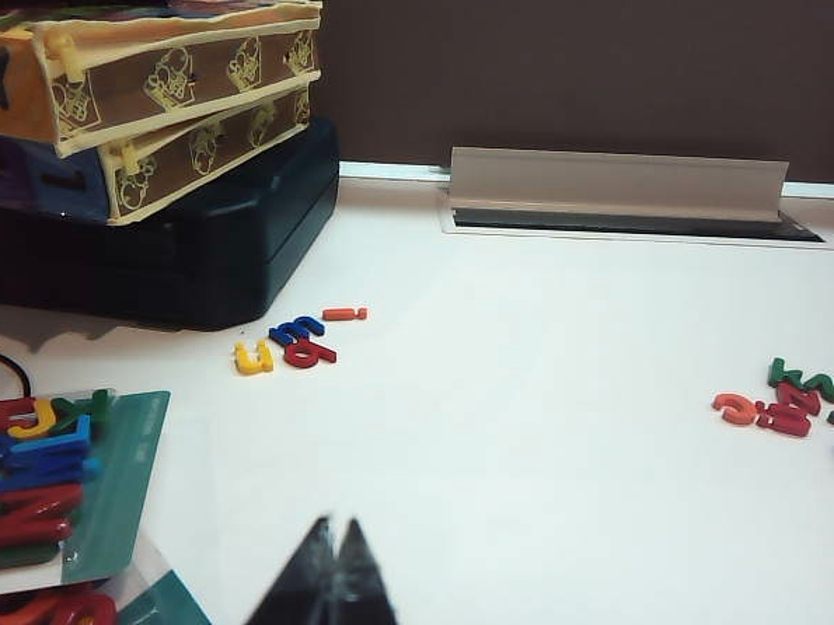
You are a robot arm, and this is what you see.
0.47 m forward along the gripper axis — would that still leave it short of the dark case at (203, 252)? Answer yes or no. No
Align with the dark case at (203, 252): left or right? left
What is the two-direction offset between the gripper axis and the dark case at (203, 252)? Left by 0.116 m; down by 0.095 m
